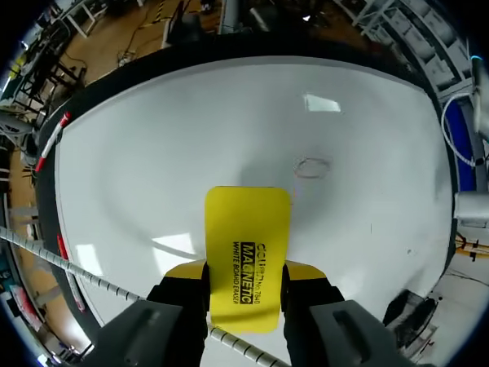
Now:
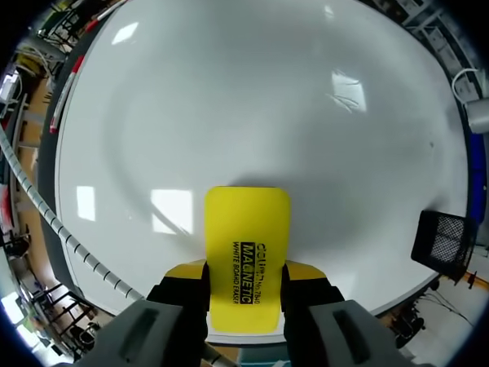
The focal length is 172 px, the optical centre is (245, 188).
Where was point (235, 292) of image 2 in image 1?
moved
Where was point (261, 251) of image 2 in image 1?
moved
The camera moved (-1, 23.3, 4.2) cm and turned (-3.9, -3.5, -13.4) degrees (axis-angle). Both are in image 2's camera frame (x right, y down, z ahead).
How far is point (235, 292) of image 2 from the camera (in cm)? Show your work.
In image 1: it moved, so can't triangulate
Estimated depth ≈ 8.8 cm
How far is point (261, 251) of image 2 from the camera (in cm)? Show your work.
In image 1: it moved, so can't triangulate
Estimated depth ≈ 9.0 cm
